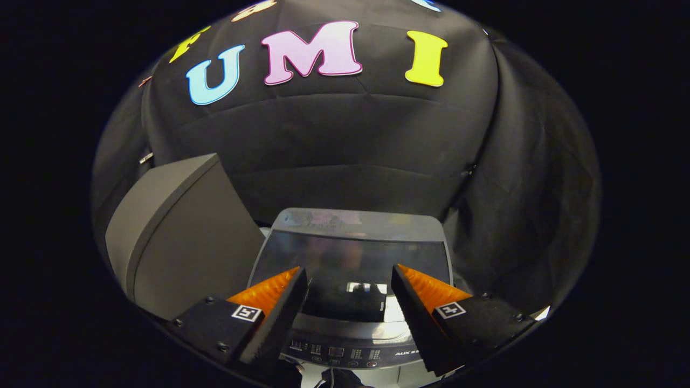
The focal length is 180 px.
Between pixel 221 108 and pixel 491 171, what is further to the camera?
pixel 491 171

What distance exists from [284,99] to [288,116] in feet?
0.267

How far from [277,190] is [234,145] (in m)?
0.329

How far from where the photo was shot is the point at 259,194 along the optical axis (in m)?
0.821

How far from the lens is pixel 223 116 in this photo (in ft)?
1.655

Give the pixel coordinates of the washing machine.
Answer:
(350, 334)

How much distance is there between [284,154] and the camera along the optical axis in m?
0.680

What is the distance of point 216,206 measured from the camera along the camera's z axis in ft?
0.728

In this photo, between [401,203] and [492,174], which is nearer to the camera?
[492,174]

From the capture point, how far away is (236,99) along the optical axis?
46.5 cm

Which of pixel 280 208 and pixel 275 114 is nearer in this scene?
pixel 275 114

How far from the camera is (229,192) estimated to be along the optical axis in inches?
10.10

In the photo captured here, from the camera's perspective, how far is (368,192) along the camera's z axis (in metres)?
0.846

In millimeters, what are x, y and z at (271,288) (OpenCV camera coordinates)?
(-57, 73, 106)

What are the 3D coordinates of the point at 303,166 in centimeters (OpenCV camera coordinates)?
(-19.7, -17.1, 72.9)

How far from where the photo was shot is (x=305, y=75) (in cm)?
44.5

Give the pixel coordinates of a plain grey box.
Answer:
[177, 242]

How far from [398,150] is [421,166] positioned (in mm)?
154

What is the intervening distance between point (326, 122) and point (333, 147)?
0.413ft
